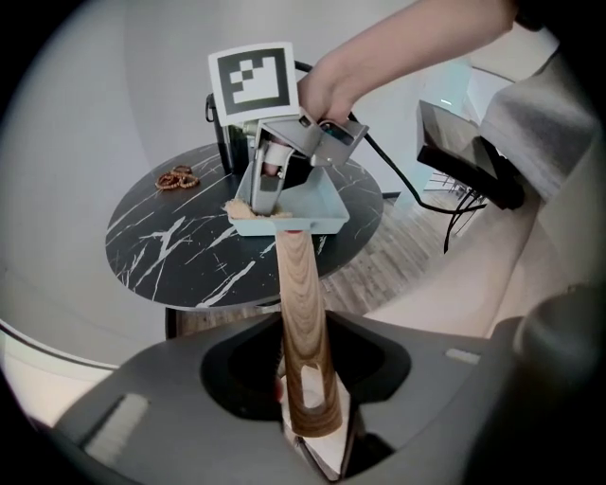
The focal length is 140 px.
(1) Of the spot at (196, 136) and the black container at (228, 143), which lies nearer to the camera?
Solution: black container at (228, 143)
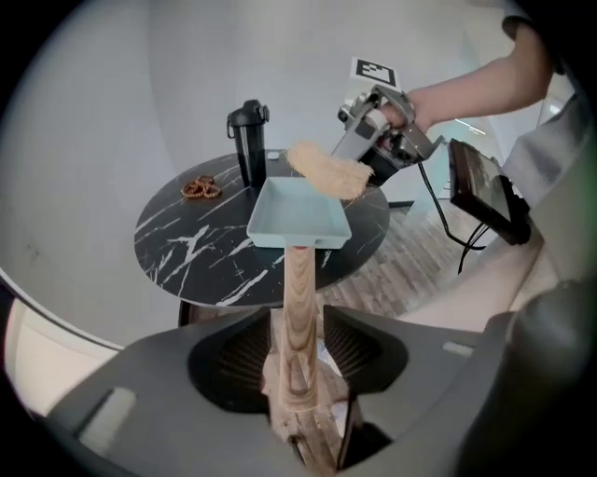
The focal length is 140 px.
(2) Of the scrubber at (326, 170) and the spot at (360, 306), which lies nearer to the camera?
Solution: scrubber at (326, 170)
